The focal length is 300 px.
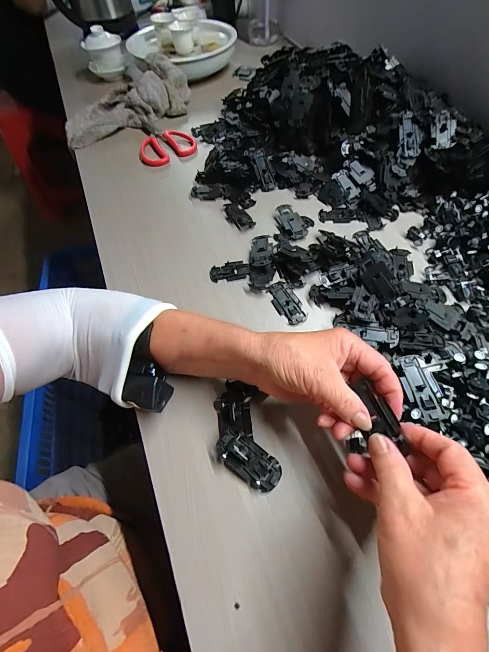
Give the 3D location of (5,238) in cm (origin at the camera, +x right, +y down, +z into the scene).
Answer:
(-127.1, -46.3, 159.8)

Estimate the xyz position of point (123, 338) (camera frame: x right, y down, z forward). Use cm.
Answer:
(-11.2, 1.1, 27.8)

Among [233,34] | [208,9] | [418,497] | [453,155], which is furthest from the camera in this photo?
[208,9]

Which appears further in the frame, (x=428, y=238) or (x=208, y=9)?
(x=208, y=9)

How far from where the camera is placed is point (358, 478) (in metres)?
0.23

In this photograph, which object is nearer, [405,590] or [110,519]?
[405,590]

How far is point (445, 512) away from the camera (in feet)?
0.57

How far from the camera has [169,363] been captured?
0.962 feet

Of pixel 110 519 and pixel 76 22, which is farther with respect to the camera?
pixel 76 22

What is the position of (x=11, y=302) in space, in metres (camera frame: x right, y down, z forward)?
(-0.217, -0.022, 0.279)

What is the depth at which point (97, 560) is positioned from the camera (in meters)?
0.28

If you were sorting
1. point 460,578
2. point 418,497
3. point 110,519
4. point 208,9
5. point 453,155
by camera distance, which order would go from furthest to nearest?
point 208,9, point 453,155, point 110,519, point 418,497, point 460,578

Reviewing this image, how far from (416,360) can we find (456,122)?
346 millimetres

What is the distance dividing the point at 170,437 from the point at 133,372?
0.248 ft

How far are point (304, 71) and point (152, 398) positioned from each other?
20.98 inches

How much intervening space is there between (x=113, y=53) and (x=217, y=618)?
38.33 inches

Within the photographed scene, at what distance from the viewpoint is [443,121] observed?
16.22 inches

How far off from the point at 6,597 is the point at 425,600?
23.3 centimetres

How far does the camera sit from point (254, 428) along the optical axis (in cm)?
30.1

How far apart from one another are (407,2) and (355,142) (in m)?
0.98

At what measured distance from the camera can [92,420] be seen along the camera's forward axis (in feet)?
2.99

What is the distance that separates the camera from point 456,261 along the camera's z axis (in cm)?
38.0

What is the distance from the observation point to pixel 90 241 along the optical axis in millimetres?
1474
